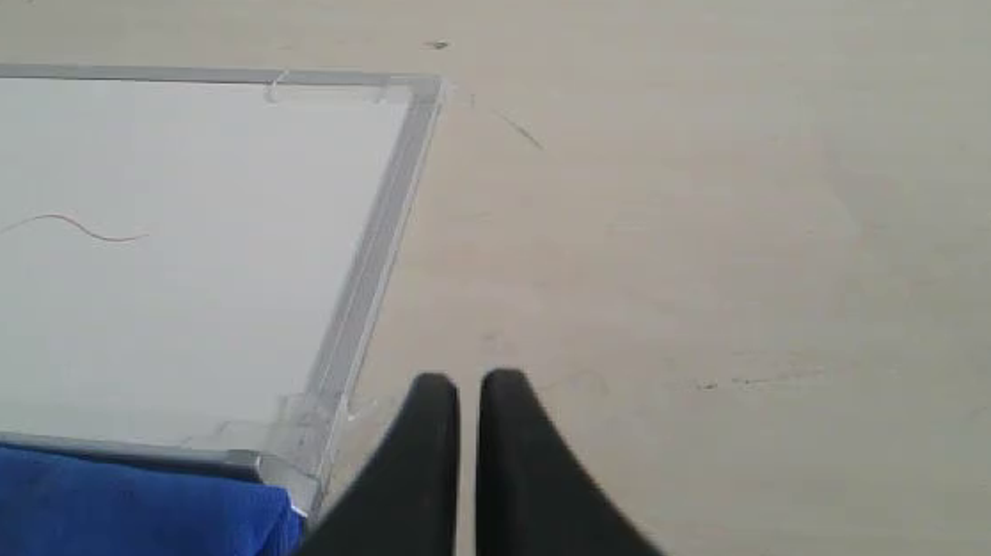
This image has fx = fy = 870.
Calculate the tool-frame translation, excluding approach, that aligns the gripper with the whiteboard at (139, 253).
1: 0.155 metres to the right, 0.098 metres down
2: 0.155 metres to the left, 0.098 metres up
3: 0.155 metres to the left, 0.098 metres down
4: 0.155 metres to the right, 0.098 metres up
3: 0.155 metres to the left, 0.098 metres down
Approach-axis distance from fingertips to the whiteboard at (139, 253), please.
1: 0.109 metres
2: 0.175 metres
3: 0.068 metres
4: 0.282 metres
4: 0.282 metres
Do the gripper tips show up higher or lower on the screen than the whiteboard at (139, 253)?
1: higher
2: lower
2: lower
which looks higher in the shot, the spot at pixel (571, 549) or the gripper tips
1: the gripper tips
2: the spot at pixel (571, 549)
1: the gripper tips
